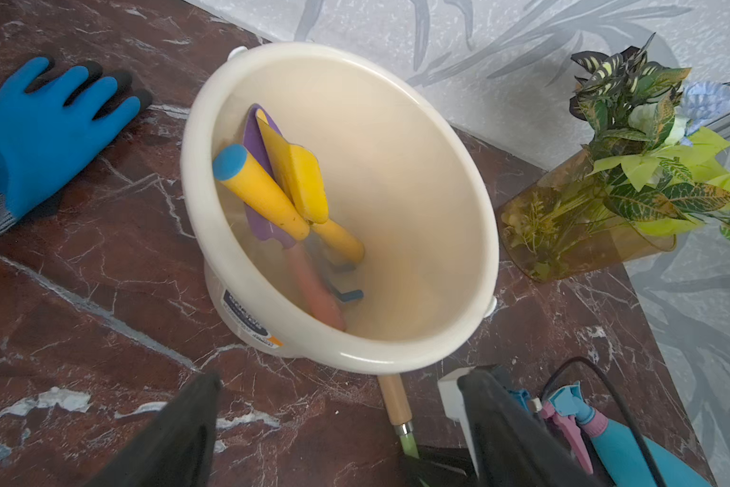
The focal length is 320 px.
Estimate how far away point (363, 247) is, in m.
0.365
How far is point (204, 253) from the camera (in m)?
0.144
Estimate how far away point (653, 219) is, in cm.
36.7
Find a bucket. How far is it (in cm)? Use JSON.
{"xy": [406, 194], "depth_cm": 30.8}
